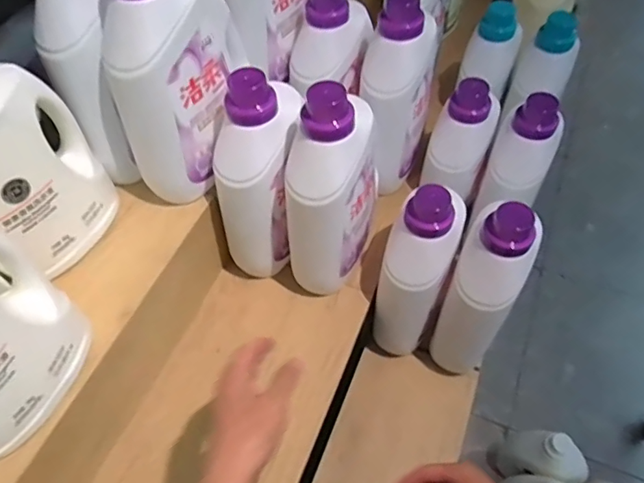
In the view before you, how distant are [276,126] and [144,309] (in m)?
0.331

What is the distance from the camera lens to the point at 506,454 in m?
1.395

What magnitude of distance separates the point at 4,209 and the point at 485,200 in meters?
0.719

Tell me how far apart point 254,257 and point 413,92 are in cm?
36.0

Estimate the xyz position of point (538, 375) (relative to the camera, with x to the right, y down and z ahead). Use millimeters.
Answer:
(701, 434, 1586)

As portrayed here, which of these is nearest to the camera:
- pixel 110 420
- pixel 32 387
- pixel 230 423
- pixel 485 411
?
pixel 230 423

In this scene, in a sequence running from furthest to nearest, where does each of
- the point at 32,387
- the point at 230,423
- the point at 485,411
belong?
the point at 485,411
the point at 32,387
the point at 230,423

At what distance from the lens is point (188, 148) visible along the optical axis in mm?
660

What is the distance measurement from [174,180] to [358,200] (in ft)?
0.855

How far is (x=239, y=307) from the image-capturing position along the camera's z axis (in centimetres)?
79.3

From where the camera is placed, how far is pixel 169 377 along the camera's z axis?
28.71 inches

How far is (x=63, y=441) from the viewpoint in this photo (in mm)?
655

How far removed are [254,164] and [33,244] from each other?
0.290 m

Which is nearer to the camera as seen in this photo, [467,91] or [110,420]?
[110,420]

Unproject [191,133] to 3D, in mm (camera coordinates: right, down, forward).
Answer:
(-173, -143, 647)

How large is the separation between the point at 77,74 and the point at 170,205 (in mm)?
207

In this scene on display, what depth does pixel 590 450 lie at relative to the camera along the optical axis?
1475mm

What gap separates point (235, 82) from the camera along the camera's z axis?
1.999 feet

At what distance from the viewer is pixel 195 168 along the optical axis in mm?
691

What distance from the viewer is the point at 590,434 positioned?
148.5cm

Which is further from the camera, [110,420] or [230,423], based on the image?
[110,420]

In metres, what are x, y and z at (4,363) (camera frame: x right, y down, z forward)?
(-0.307, 0.118, 0.474)

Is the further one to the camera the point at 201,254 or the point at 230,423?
the point at 201,254
